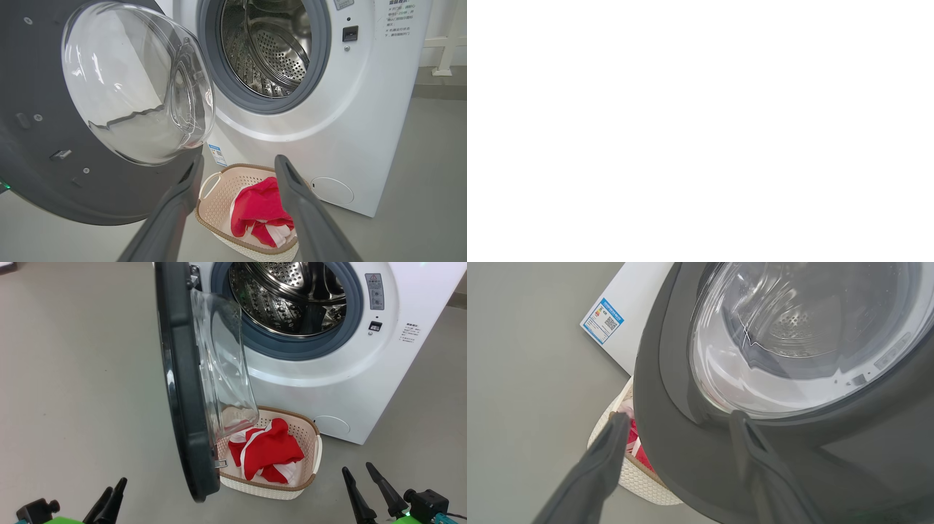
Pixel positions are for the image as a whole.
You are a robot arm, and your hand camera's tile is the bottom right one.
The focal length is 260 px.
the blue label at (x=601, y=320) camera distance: 613 mm
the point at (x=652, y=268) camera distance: 498 mm
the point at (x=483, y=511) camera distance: 370 mm
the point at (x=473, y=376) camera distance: 431 mm
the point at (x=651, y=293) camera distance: 528 mm
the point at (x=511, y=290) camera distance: 555 mm
